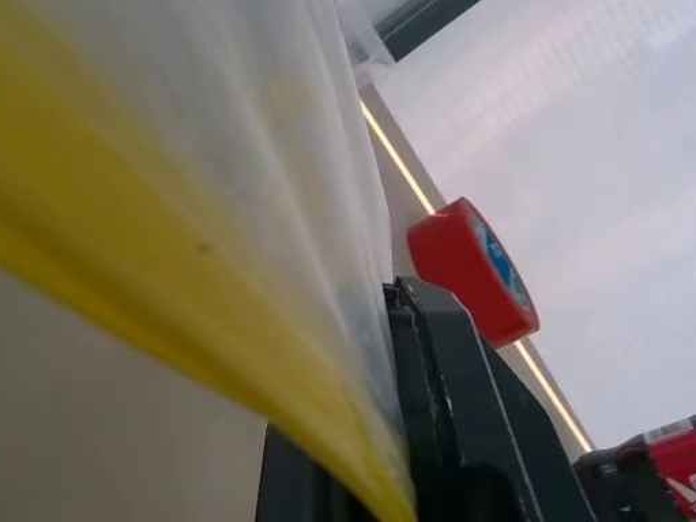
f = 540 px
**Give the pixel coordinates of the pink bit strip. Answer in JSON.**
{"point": null}

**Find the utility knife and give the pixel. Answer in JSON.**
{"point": null}

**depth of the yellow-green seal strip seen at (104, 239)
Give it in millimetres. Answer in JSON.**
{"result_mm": 73}

